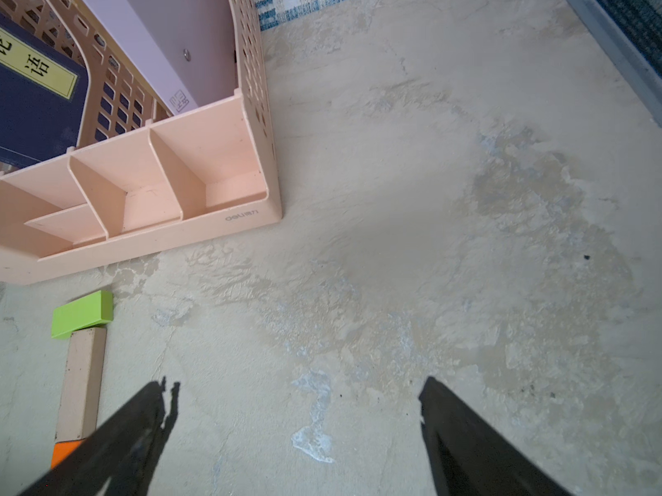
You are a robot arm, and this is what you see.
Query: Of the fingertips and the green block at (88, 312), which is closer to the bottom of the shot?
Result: the fingertips
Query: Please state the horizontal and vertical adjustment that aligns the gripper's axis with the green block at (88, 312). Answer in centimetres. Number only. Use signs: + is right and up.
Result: -21.0, -9.5
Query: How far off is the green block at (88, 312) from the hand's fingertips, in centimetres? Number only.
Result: 28.1
